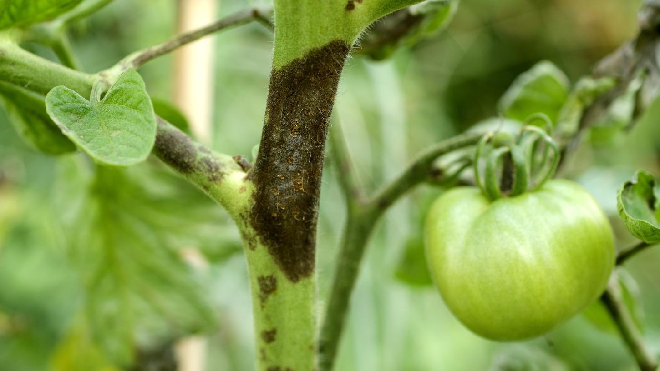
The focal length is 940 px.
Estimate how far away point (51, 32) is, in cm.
29.8
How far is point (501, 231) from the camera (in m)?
0.282
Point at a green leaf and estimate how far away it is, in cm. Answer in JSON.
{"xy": [108, 120], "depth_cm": 23.3}
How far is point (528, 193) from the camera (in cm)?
29.4
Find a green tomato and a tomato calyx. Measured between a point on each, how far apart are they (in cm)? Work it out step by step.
Green tomato: at (519, 258), depth ≈ 27.7 cm
Tomato calyx: at (518, 158), depth ≈ 29.3 cm
Difference in the image plane ≈ 3.0 cm
Depth difference = 29.3 - 27.7 = 1.6 cm
Total distance = sqrt(difference in the image plane^2 + depth difference^2) = sqrt(3.0^2 + 1.6^2) = 3.4 cm
